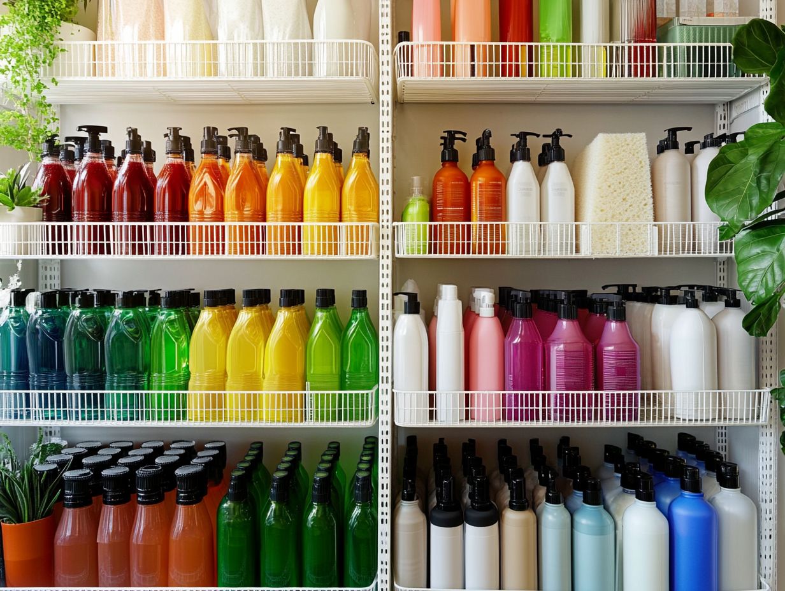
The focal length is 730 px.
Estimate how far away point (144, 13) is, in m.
1.255
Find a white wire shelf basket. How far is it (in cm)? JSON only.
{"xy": [582, 409], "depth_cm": 120.4}
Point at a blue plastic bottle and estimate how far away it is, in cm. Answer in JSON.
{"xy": [47, 355], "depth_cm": 125.5}
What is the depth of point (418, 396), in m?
1.197
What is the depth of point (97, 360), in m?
1.259
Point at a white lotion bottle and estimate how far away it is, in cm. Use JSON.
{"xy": [450, 358], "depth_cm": 120.1}
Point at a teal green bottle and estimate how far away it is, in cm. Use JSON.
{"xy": [169, 358], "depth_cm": 126.5}
